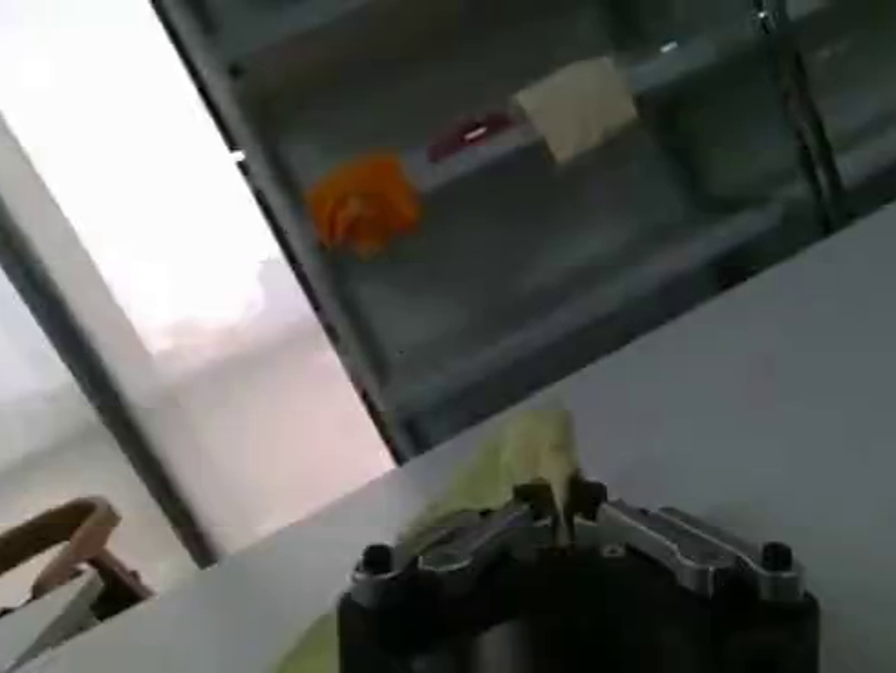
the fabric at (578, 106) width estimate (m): 0.198
